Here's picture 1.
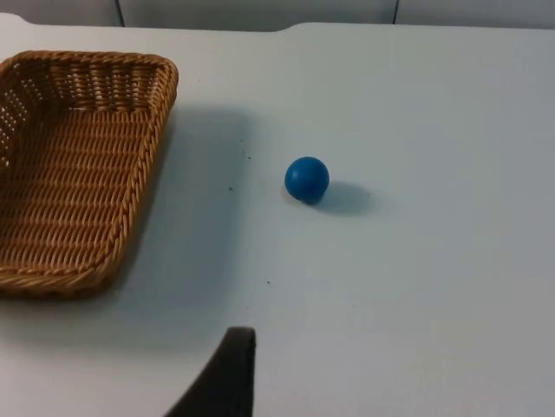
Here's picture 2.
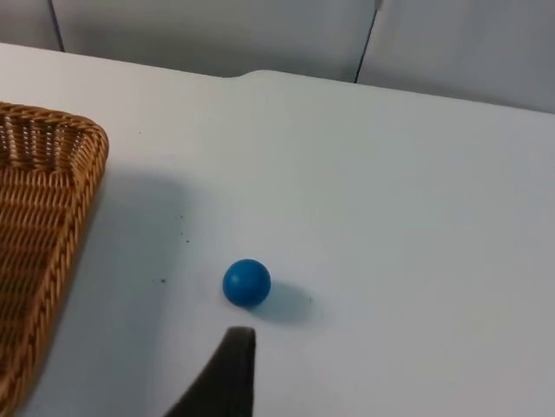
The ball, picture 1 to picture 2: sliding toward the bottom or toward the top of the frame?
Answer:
Toward the bottom.
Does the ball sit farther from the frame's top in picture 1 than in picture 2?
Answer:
No.
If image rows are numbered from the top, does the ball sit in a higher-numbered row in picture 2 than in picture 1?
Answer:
Yes.
